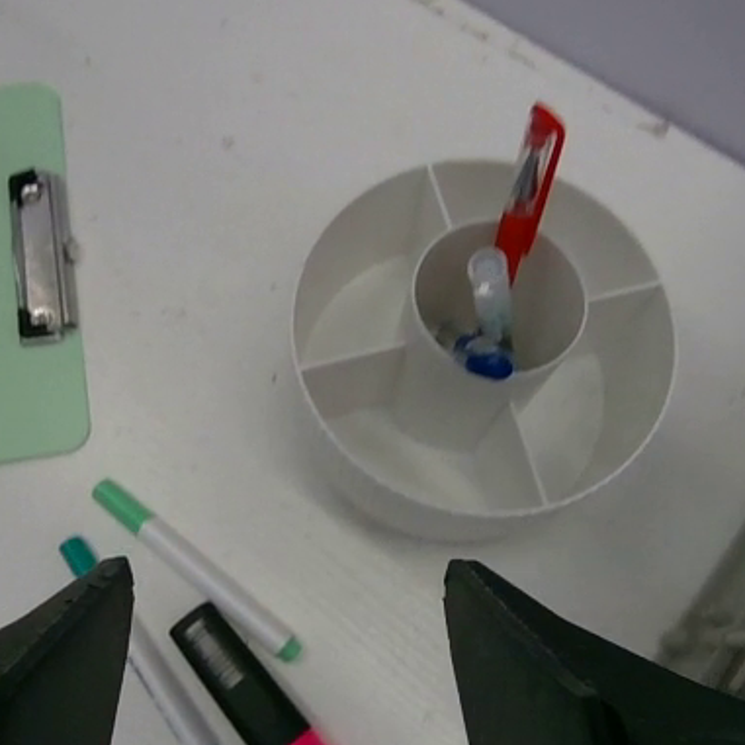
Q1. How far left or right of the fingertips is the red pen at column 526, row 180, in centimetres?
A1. It's 7.9 centimetres to the right.

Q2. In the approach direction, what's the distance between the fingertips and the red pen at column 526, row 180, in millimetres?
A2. That'd be 155 millimetres.

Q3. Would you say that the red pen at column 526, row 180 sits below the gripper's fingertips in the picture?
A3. No.

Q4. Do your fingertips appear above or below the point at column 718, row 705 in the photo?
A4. The fingertips appear above the point at column 718, row 705 in the photo.

